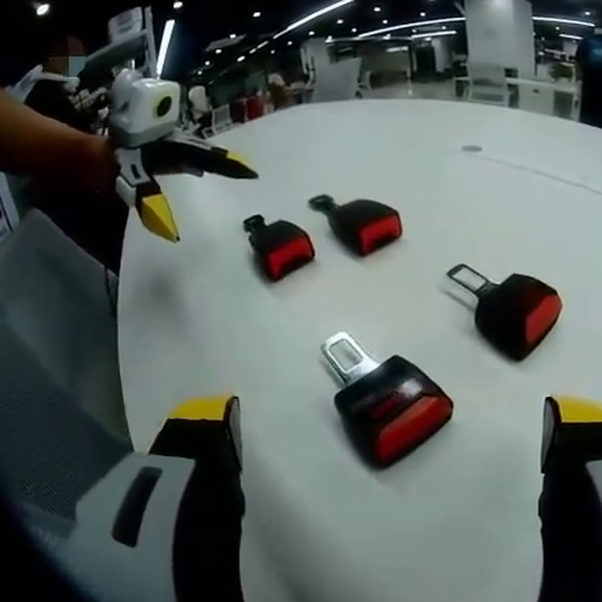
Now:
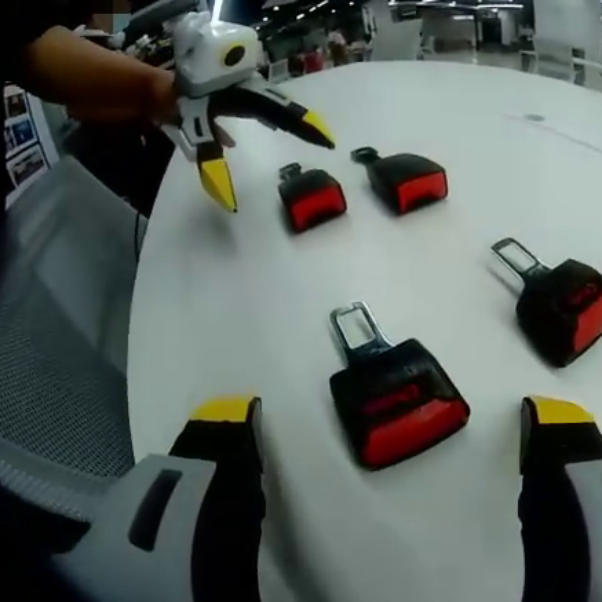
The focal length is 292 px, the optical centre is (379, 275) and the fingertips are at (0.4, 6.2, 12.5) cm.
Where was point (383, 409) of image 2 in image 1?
[385, 412]
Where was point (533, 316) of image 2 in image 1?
[490, 323]
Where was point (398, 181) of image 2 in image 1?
[359, 226]
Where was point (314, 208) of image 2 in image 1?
[287, 257]
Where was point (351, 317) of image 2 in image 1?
[339, 347]
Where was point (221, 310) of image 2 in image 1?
[215, 356]
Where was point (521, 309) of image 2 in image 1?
[478, 319]
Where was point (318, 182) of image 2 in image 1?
[287, 233]
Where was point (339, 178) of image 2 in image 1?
[305, 227]
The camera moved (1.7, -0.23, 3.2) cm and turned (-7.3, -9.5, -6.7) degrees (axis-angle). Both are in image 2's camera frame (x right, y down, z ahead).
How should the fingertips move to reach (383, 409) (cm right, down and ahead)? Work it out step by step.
Match in image 1: (385, 412)
Lens distortion: small
Without the rotation = (385, 412) rotated by (7.3, 9.5, 6.7) degrees = (419, 373)
Shift in x = 419 − 383 = 36 px
Pixels from centre = 419 − 379 = 40 px
Depth = (focal length × move right − pixels from centre × move ahead) ÷ shift = (292 × 1.7 − 40 × 3.2) ÷ 36 = (496.4 − 128) ÷ 36 = 368.4 ÷ 36 = 10.2 cm
Right of the camera ≈ 0.2 cm
Down from the camera ≈ 5.1 cm
From the fingertips = (right, down, depth) − fingertips = (0.2, 5.1, 10.2) − (0.4, 6.2, 12.5) = (-0.2, -1.1, -2.3) cm
Between the fingers? maybe
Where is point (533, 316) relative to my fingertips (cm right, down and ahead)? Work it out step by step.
Match in image 1: (490, 323)
Lens distortion: large, but it has little effect on this depth
Without the rotation = (490, 323) rotated by (7.3, 9.5, 6.7) degrees = (542, 304)
Shift in y = 304 − 316 = -12 px
Pixels from centre = 304 − 275 = 29 px
Depth = (focal length × move down − pixels from centre × move ahead) ÷ shift = (292 × (-0.23) − 29 × 3.2) ÷ (-12) = (-67.16 − 92.8) ÷ (-12) = -159.96 ÷ (-12) = 13.3 cm
Right of the camera ≈ 7.9 cm
Down from the camera ≈ 2.1 cm
From the fingertips = (right, down, depth) − fingertips = (7.9, 2.1, 13.3) − (0.4, 6.2, 12.5) = (7.5, -4.1, 0.8) cm
Between the fingers? no
